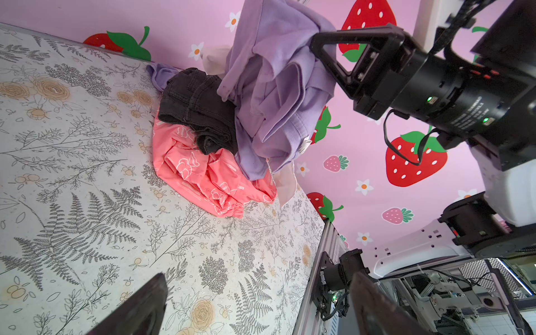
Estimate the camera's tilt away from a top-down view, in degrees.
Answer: Roughly 62°.
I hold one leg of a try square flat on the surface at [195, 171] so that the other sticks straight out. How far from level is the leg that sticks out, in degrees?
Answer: Roughly 68°.
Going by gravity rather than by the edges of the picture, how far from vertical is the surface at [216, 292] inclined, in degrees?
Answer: Roughly 90°.
